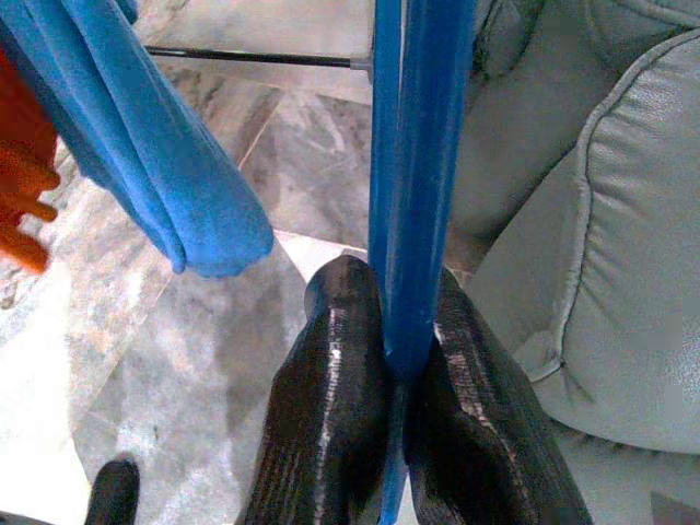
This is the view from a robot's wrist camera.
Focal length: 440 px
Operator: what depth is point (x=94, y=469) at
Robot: 64.9 centimeters
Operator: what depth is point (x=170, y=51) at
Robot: 91.0 centimeters
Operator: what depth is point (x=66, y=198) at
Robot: 77.9 centimeters
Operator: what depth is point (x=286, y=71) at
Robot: 91.6 centimeters
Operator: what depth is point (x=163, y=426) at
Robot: 67.1 centimeters
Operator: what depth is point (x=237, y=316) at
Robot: 72.7 centimeters
